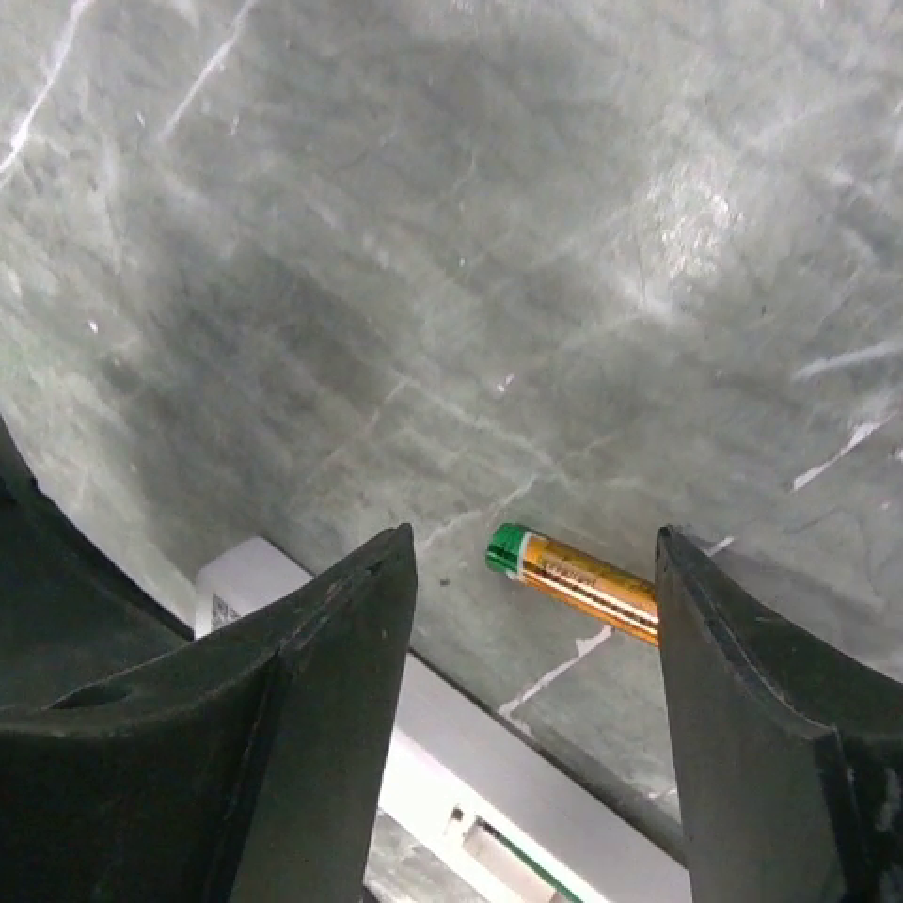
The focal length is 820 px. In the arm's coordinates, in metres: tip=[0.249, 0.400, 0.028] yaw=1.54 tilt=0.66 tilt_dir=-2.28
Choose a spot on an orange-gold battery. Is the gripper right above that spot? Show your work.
Orange-gold battery: at (574, 574)
Where the gripper would land: (574, 512)
Gap right in the image ≈ 0.001 m
Gap up in the image ≈ -0.012 m
Image right, in the arm's axes = (cos(yaw), sin(yaw)) = (cos(1.54), sin(1.54)) = (0.031, 1.000)
Image up, in the arm's axes = (-sin(yaw), cos(yaw)) = (-1.000, 0.031)
Move = gap right × image right + gap up × image up = 0.001 × (0.031, 1.000) + (-0.012) × (-1.000, 0.031) = (0.012, 0.001) m
Goal = tip + move = (0.249, 0.400) + (0.012, 0.001) = (0.261, 0.401) m
Distance to move = √(0.012² + 0.001²) = 0.012 m
Lined up (within 0.02 m)? 0.012 < 0.02, so yes
